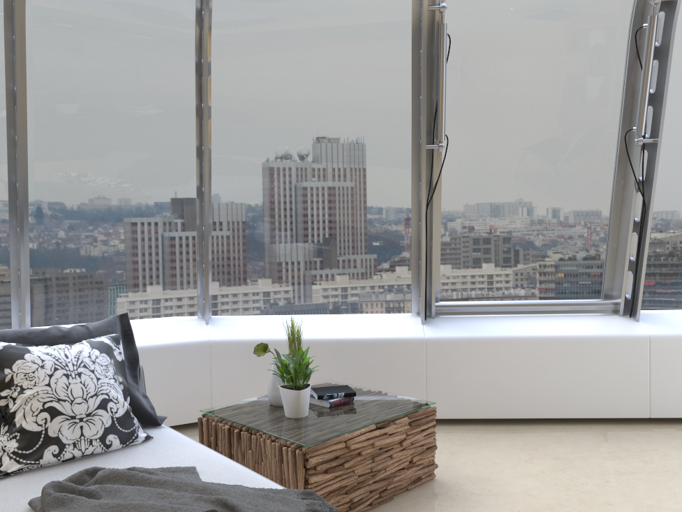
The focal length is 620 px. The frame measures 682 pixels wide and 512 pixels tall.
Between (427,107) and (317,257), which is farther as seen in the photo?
(317,257)

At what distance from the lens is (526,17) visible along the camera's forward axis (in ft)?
13.6

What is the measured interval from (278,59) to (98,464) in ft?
9.67

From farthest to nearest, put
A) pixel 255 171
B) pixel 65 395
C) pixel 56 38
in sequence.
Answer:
1. pixel 255 171
2. pixel 56 38
3. pixel 65 395

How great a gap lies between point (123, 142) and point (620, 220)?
3581 millimetres

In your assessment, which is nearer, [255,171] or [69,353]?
[69,353]

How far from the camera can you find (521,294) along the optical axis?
4.78 metres

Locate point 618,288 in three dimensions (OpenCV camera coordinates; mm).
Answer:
(2050, 243, 4567)

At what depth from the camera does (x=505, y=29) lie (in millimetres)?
4198

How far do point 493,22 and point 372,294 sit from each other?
214 cm

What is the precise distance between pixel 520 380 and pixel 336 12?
2821 millimetres

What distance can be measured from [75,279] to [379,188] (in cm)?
228

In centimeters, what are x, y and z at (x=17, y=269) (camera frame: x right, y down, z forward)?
(-219, 9, 419)

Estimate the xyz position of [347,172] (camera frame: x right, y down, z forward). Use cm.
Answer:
(5, -62, 456)

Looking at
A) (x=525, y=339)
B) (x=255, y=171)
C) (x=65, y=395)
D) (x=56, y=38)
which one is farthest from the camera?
(x=255, y=171)

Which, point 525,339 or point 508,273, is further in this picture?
point 508,273

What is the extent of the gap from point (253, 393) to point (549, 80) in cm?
302

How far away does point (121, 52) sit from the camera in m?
4.11

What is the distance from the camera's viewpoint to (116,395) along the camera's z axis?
2.70 metres

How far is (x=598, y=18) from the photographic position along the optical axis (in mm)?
4138

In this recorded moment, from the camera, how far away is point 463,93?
4347 mm

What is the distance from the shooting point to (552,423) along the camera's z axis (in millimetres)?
4373

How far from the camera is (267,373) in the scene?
4.43 meters
